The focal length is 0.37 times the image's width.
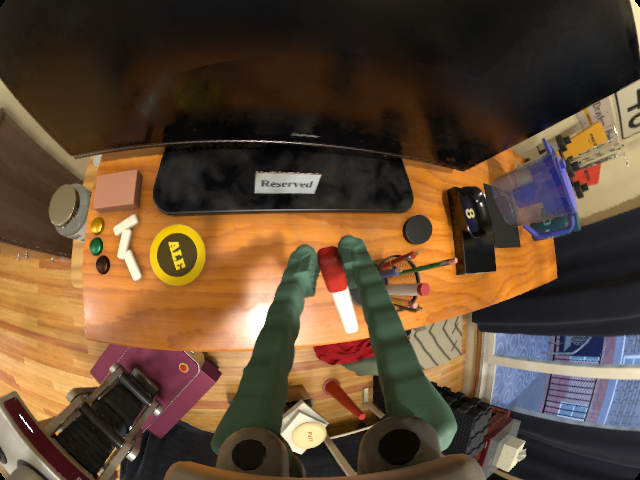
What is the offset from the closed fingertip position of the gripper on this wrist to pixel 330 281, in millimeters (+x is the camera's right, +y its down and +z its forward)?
(2, 19, 4)

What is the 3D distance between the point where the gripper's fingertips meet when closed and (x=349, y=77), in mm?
204

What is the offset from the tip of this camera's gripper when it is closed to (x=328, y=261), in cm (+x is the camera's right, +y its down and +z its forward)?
(0.0, 0.2, -0.8)

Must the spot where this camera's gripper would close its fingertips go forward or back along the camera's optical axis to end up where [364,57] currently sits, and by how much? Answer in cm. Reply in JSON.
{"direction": "forward", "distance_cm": 2.1}

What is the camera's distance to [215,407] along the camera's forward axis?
41.74 inches

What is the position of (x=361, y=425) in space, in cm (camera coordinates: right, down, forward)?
(28.4, 126.9, 127.0)

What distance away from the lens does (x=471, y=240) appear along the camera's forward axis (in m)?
0.486

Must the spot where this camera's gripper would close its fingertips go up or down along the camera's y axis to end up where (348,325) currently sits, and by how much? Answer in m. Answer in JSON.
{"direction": "down", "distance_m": 0.071}

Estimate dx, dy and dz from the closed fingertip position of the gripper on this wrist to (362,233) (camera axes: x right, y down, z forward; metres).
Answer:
(0.071, -0.024, 0.254)

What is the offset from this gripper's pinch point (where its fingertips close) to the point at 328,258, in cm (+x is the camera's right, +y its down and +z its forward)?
(0.0, 0.0, -0.8)

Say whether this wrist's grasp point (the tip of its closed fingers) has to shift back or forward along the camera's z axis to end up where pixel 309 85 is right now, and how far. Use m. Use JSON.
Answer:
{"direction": "forward", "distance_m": 0.061}

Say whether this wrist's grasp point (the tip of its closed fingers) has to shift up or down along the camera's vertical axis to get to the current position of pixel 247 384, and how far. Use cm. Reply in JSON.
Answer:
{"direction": "down", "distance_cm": 3.4}

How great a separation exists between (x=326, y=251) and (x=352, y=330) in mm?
106

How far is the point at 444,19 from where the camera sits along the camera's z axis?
0.132 m

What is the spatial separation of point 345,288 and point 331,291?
0.44 inches

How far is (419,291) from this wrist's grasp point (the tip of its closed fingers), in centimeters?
17.3

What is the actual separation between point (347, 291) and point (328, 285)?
21 millimetres

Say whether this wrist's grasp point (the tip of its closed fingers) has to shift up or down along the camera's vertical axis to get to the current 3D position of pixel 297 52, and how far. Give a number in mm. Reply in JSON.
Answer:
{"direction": "up", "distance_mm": 197}

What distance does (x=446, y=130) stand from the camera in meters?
0.331

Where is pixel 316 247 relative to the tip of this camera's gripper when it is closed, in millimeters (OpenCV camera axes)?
(-12, 0, 222)
